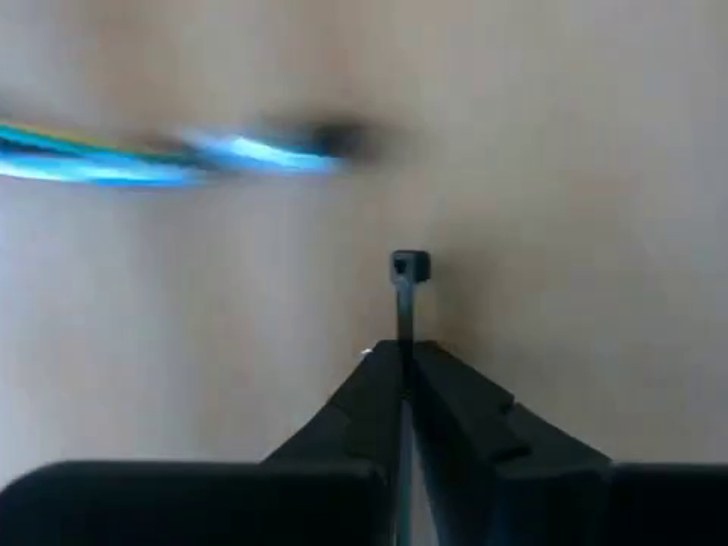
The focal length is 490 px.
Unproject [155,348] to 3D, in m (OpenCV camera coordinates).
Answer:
(-0.053, 0.019, 0.124)

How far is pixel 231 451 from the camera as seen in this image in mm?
120

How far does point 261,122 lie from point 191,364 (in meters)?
0.06

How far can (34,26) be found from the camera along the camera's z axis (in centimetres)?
13.1

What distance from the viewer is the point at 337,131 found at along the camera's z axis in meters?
0.12

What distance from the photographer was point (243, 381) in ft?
0.39

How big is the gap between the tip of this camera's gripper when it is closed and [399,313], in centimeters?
1.1

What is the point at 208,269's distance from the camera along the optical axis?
0.12 meters

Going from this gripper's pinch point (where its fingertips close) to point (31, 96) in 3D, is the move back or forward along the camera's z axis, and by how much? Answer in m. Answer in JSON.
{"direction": "forward", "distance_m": 0.021}

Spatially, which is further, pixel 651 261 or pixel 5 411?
pixel 5 411

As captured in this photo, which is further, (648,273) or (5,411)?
(5,411)

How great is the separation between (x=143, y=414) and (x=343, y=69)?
0.10m

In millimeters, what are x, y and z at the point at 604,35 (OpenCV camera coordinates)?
(51, -51, 105)

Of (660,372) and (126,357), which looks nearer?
(660,372)

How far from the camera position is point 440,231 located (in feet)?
0.36

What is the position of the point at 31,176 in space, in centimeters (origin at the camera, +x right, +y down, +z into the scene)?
(-8.9, -2.6, 12.9)

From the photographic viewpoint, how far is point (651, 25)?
103mm

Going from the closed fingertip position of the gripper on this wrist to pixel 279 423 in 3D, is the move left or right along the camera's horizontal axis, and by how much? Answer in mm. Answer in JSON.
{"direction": "left", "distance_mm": 28}

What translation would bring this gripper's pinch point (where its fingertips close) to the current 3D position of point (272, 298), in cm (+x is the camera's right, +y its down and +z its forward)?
(-3.0, -1.4, 0.9)

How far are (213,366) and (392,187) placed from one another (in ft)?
0.20

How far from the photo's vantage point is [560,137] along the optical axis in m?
0.11

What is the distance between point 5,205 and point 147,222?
44 mm

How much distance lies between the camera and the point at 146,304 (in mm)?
124

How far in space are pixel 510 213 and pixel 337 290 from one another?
0.04 m

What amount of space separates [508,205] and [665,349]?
4.4 cm
